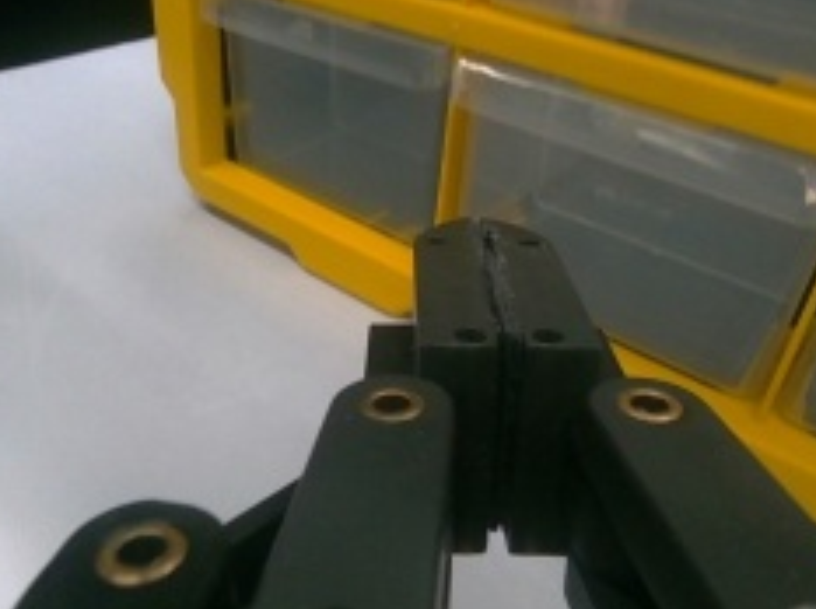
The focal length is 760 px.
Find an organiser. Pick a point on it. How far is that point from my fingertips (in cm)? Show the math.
Where the fingertips would meet: at (475, 310), depth ≈ 11.2 cm
Organiser: at (688, 215), depth ≈ 22.0 cm
Forward = object depth - fingertip depth = 22.0 - 11.2 = 10.8 cm
Right of the fingertips ≈ 7.0 cm
Down from the fingertips ≈ -2.1 cm
Straight-line distance = √(forward² + right² + down²) = √(10.8² + 7.0² + (-2.1)²) = 13.0 cm
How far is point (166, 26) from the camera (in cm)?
31.0
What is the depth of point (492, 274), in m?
0.108
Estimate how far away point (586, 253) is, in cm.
24.8
